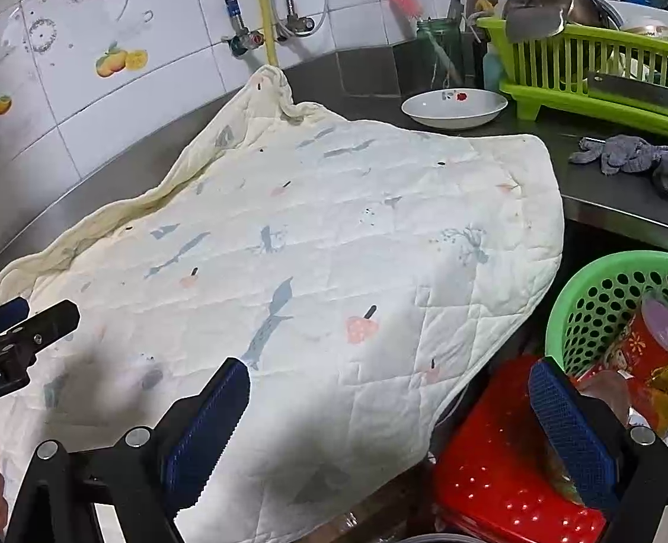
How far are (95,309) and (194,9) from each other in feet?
1.78

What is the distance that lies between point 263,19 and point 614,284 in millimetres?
754

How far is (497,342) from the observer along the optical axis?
1.151ft

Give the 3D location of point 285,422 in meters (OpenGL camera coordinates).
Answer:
(-0.035, -0.103, -0.235)

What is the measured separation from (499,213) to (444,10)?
70.8 centimetres

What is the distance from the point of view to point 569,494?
31.7 centimetres

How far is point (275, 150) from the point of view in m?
0.60

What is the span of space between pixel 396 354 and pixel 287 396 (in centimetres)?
9.3

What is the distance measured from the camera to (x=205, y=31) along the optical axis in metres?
0.55

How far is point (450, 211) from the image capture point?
0.35 metres

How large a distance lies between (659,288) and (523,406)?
25.6cm

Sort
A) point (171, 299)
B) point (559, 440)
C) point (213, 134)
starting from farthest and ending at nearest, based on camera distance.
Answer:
point (213, 134) > point (171, 299) > point (559, 440)

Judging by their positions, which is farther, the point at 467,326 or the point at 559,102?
the point at 559,102

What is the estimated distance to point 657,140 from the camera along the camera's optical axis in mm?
375

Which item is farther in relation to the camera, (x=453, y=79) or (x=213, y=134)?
(x=453, y=79)

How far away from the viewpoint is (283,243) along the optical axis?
15.08 inches

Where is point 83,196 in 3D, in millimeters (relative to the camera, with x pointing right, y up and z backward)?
(-427, 119, -498)

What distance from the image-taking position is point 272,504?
0.22m

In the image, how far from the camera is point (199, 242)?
436mm

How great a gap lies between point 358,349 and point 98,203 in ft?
1.73

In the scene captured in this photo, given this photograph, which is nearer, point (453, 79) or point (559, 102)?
point (559, 102)

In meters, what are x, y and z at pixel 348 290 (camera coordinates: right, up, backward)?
(0.012, -0.016, -0.308)

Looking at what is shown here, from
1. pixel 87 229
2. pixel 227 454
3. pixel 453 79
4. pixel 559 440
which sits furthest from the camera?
pixel 453 79
